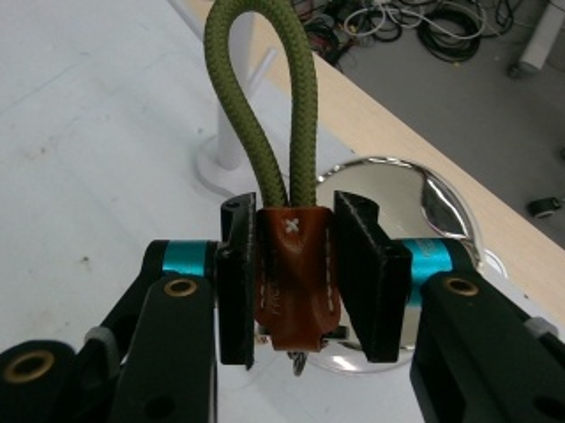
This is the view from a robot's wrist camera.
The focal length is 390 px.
> Which of the surface at (346,385) and the surface at (542,20) is at the front, depth-wise?
the surface at (346,385)
> Say the depth of the surface at (2,106).
~34.5 cm
> How far is the surface at (110,217) from me, looking through this camera?
~32.3 cm
